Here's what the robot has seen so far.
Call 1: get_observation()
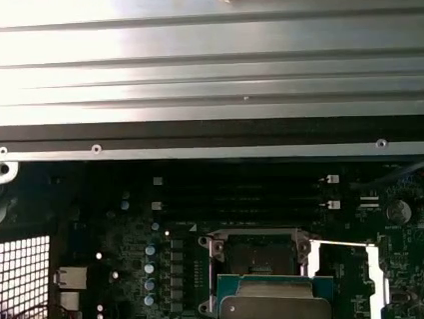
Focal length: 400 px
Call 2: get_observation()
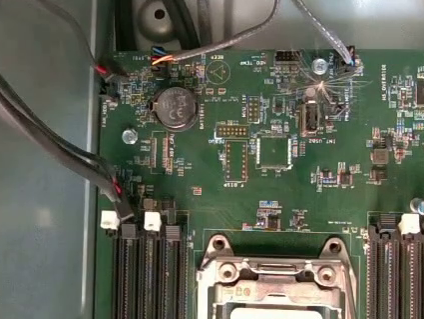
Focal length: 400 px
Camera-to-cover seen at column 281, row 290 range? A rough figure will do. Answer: 18 cm
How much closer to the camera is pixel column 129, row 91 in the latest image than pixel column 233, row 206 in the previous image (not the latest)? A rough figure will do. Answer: 14 cm
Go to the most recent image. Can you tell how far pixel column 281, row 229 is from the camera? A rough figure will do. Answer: 19 cm
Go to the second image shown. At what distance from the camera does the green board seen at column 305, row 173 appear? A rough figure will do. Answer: 19 cm
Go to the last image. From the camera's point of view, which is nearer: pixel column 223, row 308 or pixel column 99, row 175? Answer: pixel column 99, row 175
